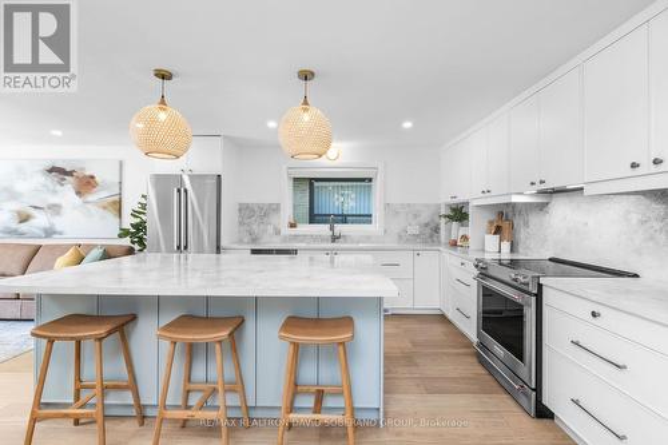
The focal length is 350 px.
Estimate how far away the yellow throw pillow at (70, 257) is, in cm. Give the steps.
Edges: (53, 269), (81, 247)
Actual size ≈ 40.7 cm
Apparent size = √((81 - 53)² + (269 - 247)²) = 36 px
Distance = focal length · actual size / apparent size = 350 · 40.7 / 36 = 395.7 cm
